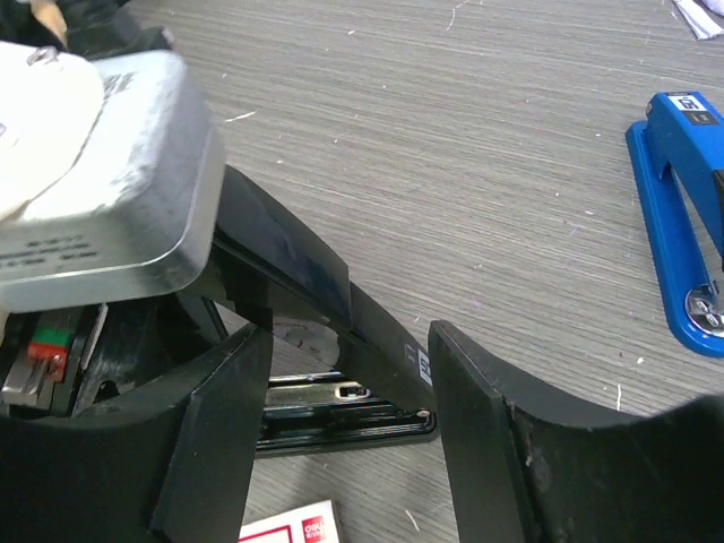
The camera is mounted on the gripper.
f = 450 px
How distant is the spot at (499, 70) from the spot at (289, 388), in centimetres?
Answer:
27.4 centimetres
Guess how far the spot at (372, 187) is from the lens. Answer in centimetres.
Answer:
29.4 centimetres
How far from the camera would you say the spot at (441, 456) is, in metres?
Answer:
0.212 metres
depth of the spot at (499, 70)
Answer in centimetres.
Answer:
33.0 centimetres
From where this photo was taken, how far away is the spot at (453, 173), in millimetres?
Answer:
291 millimetres
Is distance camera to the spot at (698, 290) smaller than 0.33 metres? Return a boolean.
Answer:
true
